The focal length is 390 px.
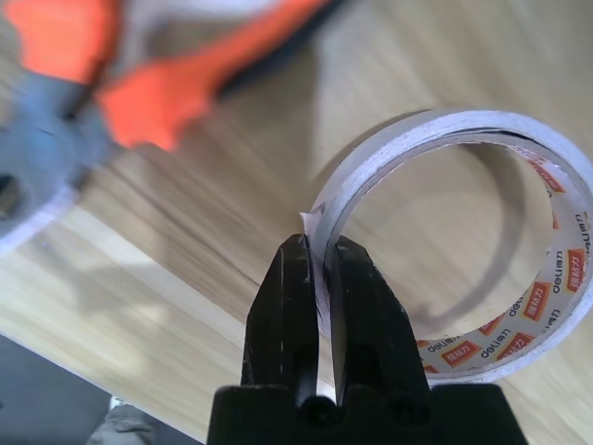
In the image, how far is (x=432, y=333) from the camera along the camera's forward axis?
15.3 centimetres

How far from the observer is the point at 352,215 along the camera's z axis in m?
0.129

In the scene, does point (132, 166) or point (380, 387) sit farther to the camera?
point (132, 166)

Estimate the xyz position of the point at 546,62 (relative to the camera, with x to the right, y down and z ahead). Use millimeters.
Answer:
(78, -50, 122)

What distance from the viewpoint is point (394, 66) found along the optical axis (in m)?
0.114

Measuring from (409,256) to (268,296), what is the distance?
0.065 meters

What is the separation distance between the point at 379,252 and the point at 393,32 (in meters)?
0.070

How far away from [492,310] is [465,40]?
3.93 inches

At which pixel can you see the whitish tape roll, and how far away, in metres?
(527, 276), 0.150 metres

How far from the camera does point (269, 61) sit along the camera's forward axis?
0.341 feet

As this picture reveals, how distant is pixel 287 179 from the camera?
120mm

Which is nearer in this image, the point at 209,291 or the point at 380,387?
the point at 380,387

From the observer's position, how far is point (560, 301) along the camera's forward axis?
137 mm

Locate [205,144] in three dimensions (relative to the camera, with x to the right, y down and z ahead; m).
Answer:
(-0.027, -0.023, 0.113)

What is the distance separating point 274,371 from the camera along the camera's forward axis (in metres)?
0.074

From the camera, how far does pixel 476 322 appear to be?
0.502 feet

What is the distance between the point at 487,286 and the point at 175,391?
12.4cm

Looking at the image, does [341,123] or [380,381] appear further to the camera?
[341,123]
